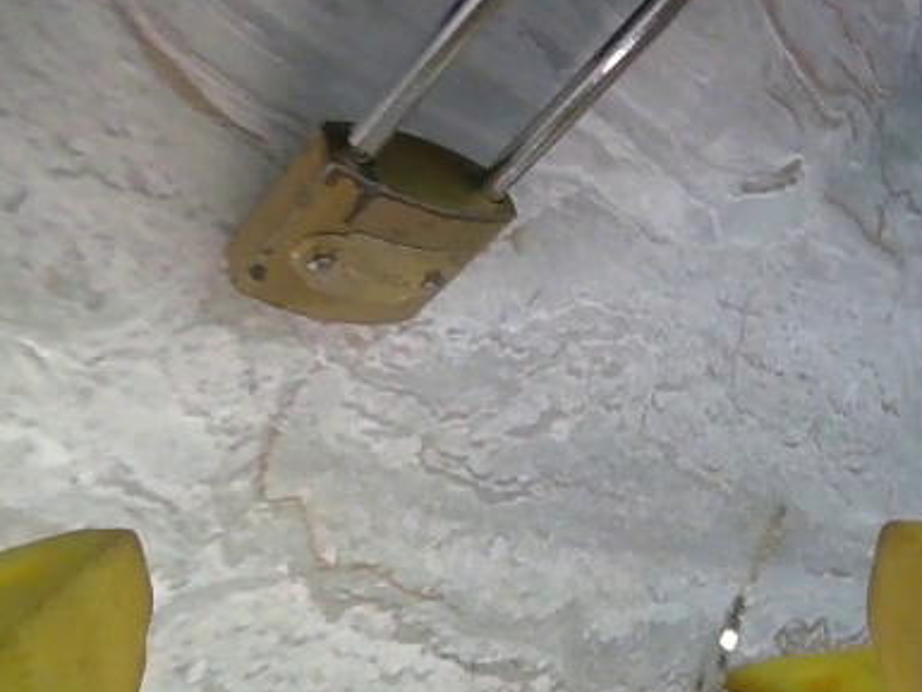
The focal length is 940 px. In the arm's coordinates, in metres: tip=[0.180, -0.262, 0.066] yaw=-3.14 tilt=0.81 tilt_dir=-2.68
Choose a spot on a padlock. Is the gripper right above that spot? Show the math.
Padlock: at (372, 235)
Where the gripper would land: (244, 443)
Offset right in the image ≈ 0.007 m
Offset up in the image ≈ 0.031 m
Image right, in the arm's axes = (cos(yaw), sin(yaw)) = (cos(-3.14), sin(-3.14)) = (-1.000, -0.002)
Image up, in the arm's axes = (-sin(yaw), cos(yaw)) = (0.002, -1.000)
Move = offset right · image right + offset up · image up = 0.007 · (-1.000, -0.002) + 0.031 · (0.002, -1.000) = (-0.007, -0.031) m
Goal = tip + move = (0.180, -0.262) + (-0.007, -0.031) = (0.173, -0.293) m
Length of the move = √((-0.007)² + (-0.031)²) = 0.032 m
Lined up (within 0.02 m)? 0.032 ≥ 0.02, so no
